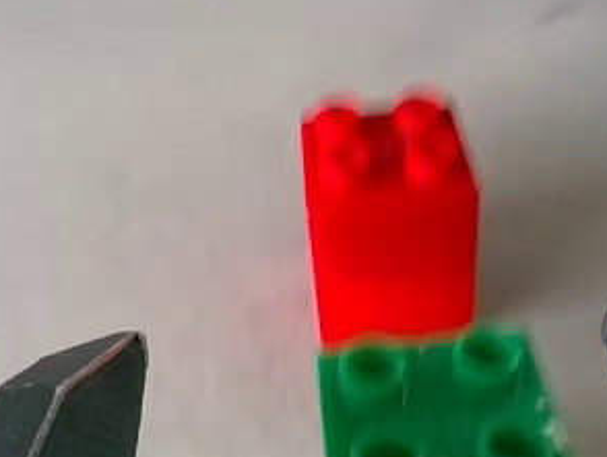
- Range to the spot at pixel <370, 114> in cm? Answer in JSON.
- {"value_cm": 16.7}
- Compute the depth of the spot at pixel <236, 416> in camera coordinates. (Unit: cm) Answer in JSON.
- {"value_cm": 15.9}
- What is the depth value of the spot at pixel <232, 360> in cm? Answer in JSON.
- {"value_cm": 17.1}
